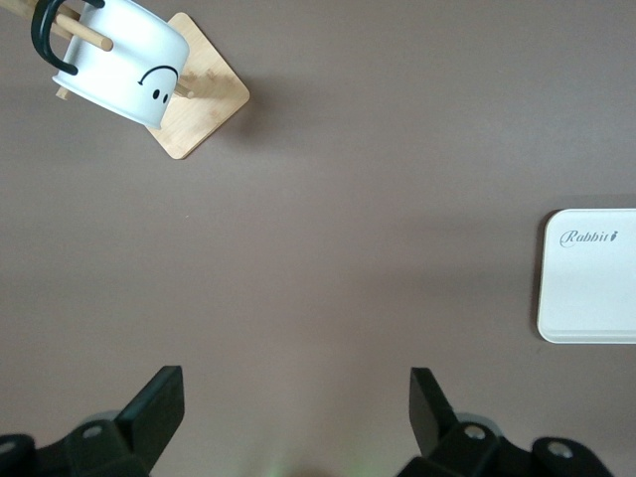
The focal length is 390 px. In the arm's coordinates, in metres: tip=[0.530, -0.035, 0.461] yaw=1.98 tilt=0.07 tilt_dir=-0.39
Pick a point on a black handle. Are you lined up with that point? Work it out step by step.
Black handle: pixel (41, 39)
Spot straight below the gripper: (329, 242)
Gap right in the picture: about -0.204 m
Gap up in the picture: about 0.202 m
Picture right, in the arm's axes = (cos(yaw), sin(yaw)) = (cos(1.98), sin(1.98)) = (-0.398, 0.917)
Picture up, in the arm's axes = (-sin(yaw), cos(yaw)) = (-0.917, -0.398)
Move = gap right * picture right + gap up * picture up = -0.204 * (-0.398, 0.917) + 0.202 * (-0.917, -0.398) = (-0.104, -0.267) m
Target = tip + move = (0.530, -0.035) + (-0.104, -0.267) = (0.426, -0.302) m
Distance to move = sqrt((-0.104)^2 + (-0.267)^2) = 0.287 m
Lined up (within 0.02 m)? 0.287 >= 0.02, so no
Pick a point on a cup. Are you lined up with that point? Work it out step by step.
Cup: pixel (131, 79)
Spot straight below the gripper: (329, 242)
Gap right in the picture: about -0.155 m
Gap up in the picture: about 0.182 m
Picture right, in the arm's axes = (cos(yaw), sin(yaw)) = (cos(1.98), sin(1.98)) = (-0.398, 0.917)
Picture up, in the arm's axes = (-sin(yaw), cos(yaw)) = (-0.917, -0.398)
Move = gap right * picture right + gap up * picture up = -0.155 * (-0.398, 0.917) + 0.182 * (-0.917, -0.398) = (-0.105, -0.215) m
Target = tip + move = (0.530, -0.035) + (-0.105, -0.215) = (0.425, -0.250) m
Distance to move = sqrt((-0.105)^2 + (-0.215)^2) = 0.239 m
Lined up (within 0.02 m)? 0.239 >= 0.02, so no
